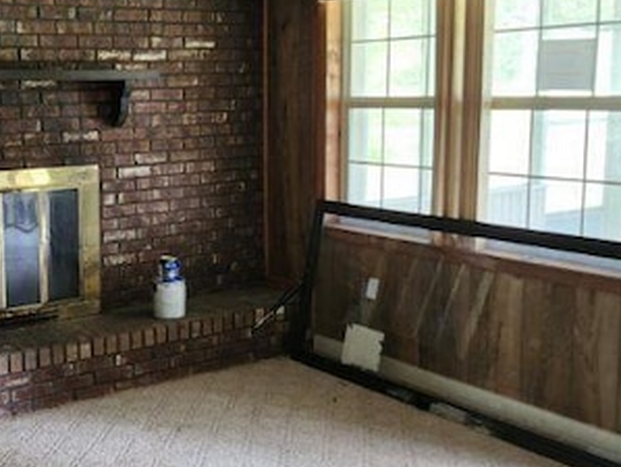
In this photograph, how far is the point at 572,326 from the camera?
379cm

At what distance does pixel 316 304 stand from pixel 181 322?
31.0 inches

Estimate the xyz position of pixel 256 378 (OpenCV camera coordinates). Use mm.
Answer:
(-269, 714, 4467)

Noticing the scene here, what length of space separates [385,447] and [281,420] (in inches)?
19.4

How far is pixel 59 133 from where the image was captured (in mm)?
4298

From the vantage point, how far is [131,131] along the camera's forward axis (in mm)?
4562

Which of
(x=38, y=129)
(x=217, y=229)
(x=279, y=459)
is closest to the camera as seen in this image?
(x=279, y=459)

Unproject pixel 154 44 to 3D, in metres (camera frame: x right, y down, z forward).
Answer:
(-0.80, -0.97, 4.60)

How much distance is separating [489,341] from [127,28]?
2.29m

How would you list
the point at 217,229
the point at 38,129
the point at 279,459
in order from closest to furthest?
1. the point at 279,459
2. the point at 38,129
3. the point at 217,229

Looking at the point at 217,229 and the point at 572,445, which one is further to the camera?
the point at 217,229

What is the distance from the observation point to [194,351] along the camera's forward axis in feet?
14.7

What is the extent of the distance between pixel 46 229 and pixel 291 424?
151cm

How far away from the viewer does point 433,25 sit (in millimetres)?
4239

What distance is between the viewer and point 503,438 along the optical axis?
3806 millimetres

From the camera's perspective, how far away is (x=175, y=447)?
3626mm

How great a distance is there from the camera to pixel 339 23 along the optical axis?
4672mm

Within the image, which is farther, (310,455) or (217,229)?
(217,229)

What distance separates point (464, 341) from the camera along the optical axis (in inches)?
165

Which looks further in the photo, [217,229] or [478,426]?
[217,229]

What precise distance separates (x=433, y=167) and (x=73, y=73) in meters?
1.70

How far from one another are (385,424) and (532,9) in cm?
182

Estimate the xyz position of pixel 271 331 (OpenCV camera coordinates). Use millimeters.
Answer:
(-211, 511, 4772)
